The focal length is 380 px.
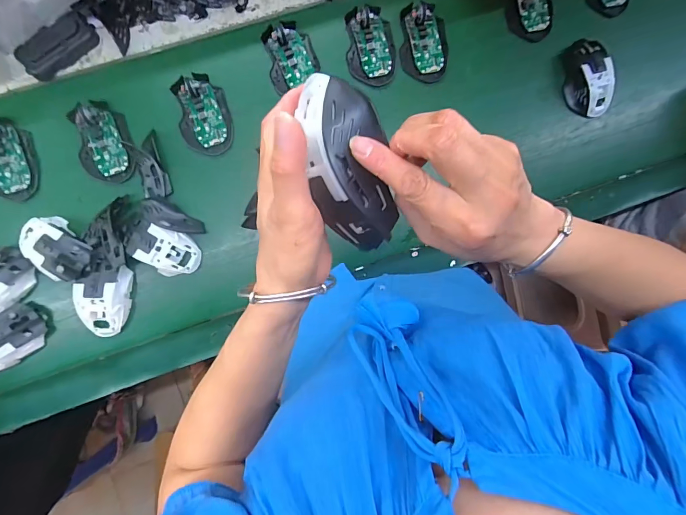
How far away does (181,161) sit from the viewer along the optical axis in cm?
56.4

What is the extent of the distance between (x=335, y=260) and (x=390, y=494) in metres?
0.425

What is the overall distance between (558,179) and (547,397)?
0.524 m

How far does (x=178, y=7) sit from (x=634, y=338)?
2.207 ft

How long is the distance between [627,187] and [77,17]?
34.04 inches

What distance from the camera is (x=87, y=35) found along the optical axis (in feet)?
1.777

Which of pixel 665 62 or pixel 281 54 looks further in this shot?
pixel 665 62

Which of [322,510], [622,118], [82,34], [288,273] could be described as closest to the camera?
[322,510]

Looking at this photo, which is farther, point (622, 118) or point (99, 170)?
point (622, 118)

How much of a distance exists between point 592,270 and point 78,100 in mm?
663

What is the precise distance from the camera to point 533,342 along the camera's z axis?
0.230 metres

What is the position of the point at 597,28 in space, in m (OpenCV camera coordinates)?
(0.414, -0.372, 0.621)

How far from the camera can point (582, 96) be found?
59.2cm

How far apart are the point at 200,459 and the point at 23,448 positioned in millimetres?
695

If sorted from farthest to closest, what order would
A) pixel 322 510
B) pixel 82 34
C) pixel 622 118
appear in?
1. pixel 622 118
2. pixel 82 34
3. pixel 322 510

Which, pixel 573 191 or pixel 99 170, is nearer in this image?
pixel 99 170

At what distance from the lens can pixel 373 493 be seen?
0.192 meters

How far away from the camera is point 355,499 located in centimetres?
19.0

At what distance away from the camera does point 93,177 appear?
0.549 metres

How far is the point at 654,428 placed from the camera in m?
0.172

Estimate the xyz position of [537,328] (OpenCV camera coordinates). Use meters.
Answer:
(0.125, 0.046, 0.244)

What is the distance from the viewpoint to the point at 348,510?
18.6 cm

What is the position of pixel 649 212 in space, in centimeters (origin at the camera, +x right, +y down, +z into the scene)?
(59.9, -8.8, 74.7)
